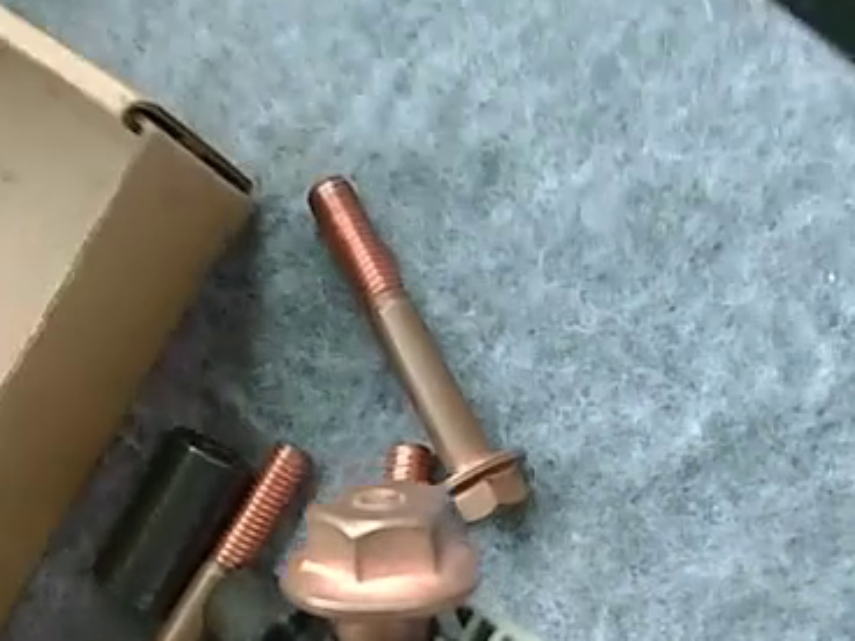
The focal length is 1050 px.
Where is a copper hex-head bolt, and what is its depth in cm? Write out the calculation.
Pixel: (489, 479)
Endpoints: (338, 177), (500, 504)
Apparent size = √((500 - 338)² + (504 - 177)²) = 365 px
True size ≈ 7.3 cm
Distance from the camera = focal length × true size / apparent size = 1050 × 7.3 / 365 = 21.0 cm
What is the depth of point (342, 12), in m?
0.214
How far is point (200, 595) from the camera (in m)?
0.211
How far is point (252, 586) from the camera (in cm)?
21.1
